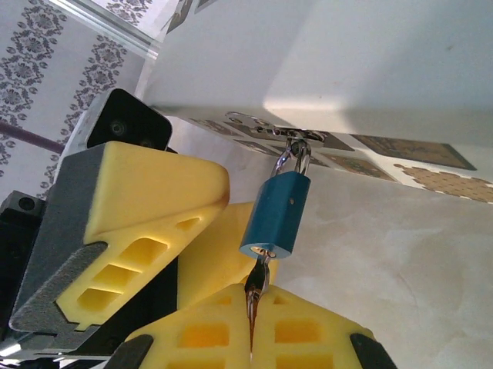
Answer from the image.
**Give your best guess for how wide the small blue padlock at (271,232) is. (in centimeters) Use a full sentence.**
Width-wise, the small blue padlock at (271,232) comes in at 1.5 cm.

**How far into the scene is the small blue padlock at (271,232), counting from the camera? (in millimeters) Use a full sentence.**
The depth of the small blue padlock at (271,232) is 88 mm.

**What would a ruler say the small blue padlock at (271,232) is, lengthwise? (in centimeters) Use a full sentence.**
From one end to the other, the small blue padlock at (271,232) is roughly 3.9 cm.

